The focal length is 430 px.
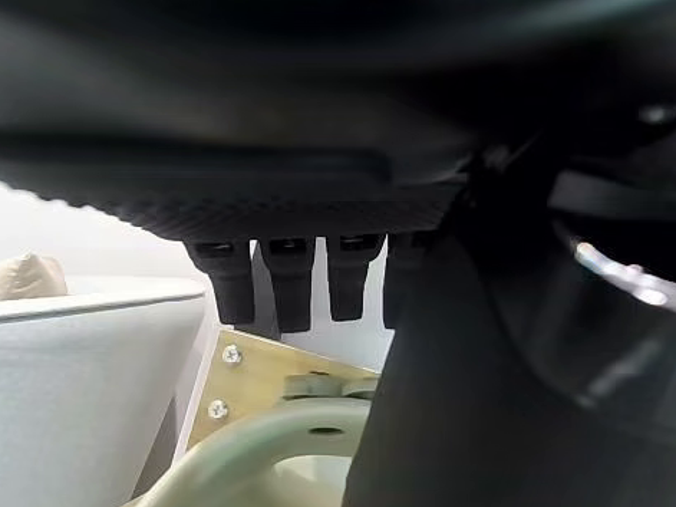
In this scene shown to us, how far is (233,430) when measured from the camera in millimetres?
160

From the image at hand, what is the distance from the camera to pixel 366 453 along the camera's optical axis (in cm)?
7.5

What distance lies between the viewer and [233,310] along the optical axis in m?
0.143

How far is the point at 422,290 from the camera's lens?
0.216 feet

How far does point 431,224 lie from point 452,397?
1.32 inches

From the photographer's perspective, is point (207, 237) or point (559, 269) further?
point (207, 237)

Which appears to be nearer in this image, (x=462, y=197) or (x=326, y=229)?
(x=462, y=197)

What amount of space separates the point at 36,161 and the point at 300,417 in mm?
138

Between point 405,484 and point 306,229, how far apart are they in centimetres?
4.7

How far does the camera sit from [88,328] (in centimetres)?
44.2

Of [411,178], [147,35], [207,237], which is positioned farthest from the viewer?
[207,237]

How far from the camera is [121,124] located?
5.4 centimetres

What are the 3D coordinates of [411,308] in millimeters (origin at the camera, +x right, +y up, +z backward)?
(11, -9, -68)

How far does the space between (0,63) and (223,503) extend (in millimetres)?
167

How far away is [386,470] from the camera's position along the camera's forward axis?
0.069 metres

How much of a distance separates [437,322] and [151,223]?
0.173 ft

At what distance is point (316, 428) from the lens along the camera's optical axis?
17.1cm

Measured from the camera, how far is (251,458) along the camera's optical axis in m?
0.167

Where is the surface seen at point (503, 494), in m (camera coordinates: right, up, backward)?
(0.021, -0.031, -0.056)

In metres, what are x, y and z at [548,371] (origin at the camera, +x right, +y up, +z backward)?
(0.025, -0.014, -0.053)

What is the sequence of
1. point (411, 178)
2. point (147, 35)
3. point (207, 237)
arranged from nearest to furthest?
point (147, 35), point (411, 178), point (207, 237)

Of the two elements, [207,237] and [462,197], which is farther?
[207,237]

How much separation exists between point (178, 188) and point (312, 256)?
5.8 centimetres
